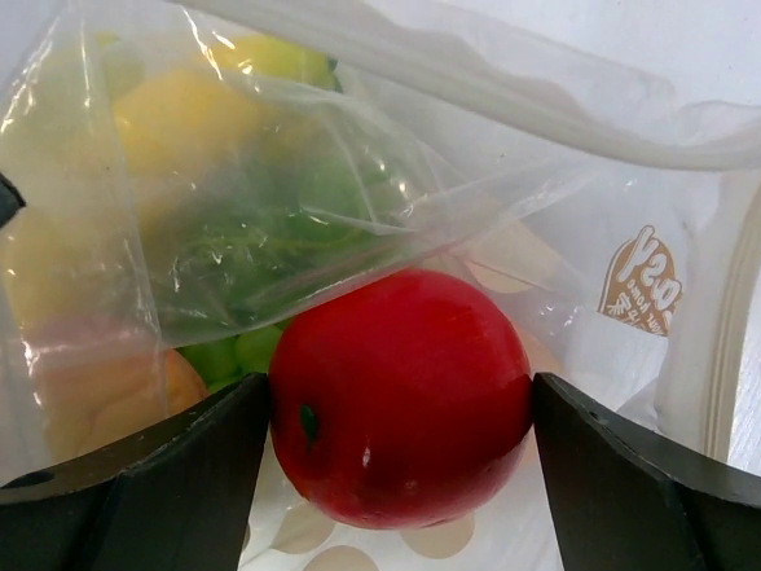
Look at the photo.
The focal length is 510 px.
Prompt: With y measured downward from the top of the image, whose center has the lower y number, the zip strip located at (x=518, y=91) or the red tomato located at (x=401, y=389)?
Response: the zip strip

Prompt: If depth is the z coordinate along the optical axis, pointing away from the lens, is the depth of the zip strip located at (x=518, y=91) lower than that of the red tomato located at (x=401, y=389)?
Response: no

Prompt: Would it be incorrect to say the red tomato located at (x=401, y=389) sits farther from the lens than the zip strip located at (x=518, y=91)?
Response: yes

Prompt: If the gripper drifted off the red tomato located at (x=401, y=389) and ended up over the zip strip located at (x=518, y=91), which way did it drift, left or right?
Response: right

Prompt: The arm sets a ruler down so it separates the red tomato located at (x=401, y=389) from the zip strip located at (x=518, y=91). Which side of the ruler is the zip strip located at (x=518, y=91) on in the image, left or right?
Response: right

